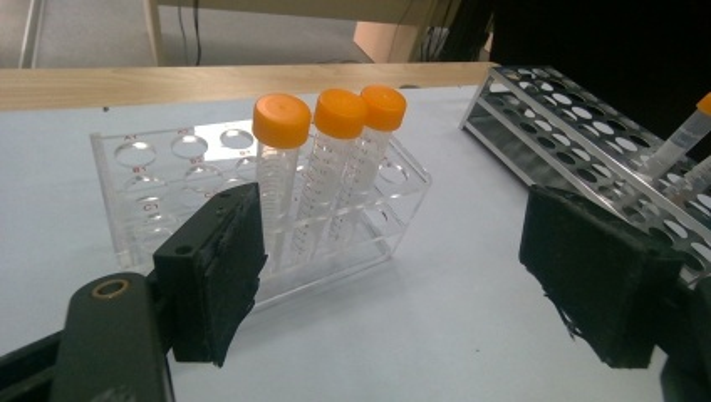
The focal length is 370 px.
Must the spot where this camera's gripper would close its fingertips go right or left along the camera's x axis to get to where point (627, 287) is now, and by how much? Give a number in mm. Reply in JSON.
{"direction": "right", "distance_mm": 41}

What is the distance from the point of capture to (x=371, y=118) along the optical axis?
154mm

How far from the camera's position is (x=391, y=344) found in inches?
8.23

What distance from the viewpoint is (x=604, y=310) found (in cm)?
7.2

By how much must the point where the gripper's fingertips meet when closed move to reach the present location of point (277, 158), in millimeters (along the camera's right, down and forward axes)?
(-39, -18, 27)

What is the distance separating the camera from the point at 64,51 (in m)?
1.50

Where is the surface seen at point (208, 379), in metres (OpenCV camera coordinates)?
(-0.070, 0.086, 0.174)

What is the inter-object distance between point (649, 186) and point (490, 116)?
16.0cm

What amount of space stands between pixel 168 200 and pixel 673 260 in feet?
0.54

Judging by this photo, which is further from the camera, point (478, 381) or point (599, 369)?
point (599, 369)

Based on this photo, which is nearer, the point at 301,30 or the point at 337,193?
the point at 337,193

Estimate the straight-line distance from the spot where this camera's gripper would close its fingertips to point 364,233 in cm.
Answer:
11.1

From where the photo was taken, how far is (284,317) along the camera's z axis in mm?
205

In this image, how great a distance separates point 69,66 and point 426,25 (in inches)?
59.70

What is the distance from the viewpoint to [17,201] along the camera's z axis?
0.21 m

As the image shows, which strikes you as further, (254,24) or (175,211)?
(254,24)

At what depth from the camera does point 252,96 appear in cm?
38.8

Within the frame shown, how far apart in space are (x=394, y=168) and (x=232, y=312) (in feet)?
0.48

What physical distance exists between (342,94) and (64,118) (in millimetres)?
248

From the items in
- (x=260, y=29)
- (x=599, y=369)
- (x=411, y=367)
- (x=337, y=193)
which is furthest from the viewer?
(x=260, y=29)

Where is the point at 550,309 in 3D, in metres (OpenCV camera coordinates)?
(0.138, 0.076, 0.255)

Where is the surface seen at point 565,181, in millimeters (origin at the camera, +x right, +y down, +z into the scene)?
(185, -17, 318)

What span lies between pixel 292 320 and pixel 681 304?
176 millimetres

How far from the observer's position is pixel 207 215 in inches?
3.07

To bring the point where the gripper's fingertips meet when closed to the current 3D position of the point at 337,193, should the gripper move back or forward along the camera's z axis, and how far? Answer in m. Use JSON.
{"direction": "forward", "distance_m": 0.069}

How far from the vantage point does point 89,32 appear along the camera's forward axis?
1645mm

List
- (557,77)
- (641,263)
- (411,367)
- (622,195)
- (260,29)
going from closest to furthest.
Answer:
(641,263) < (411,367) < (622,195) < (557,77) < (260,29)
